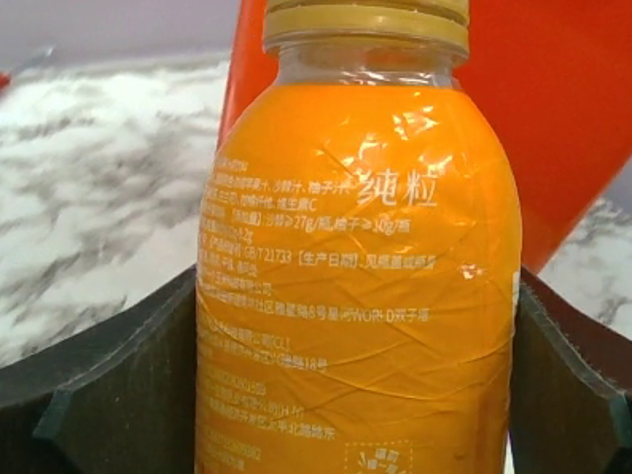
quick q: the spot at 158,94 under 160 centimeters from the cam? Yes or no? yes
the depth at the spot at 43,43? 64.4 centimeters
How far back from the lens is the spot at 389,427? 9.8 centimeters
Which of the spot at 429,310 and the spot at 484,105 is at the greater distance from the camera? the spot at 484,105
Of the two, the spot at 250,31 and the spot at 301,463, which is closest to the camera? the spot at 301,463
